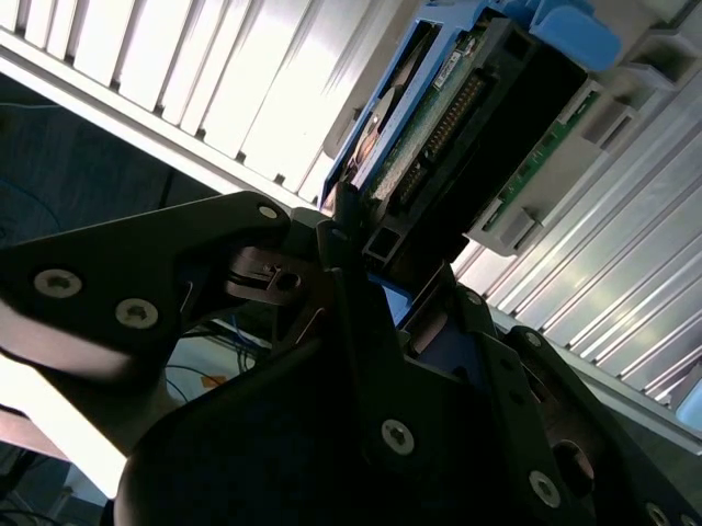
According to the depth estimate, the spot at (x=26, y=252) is 7.1 centimetres from the camera.
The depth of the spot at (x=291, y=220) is 11.8 centimetres.
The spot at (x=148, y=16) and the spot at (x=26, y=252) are 34.8 centimetres apart.
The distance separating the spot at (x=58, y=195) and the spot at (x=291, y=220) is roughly 150.5 centimetres.
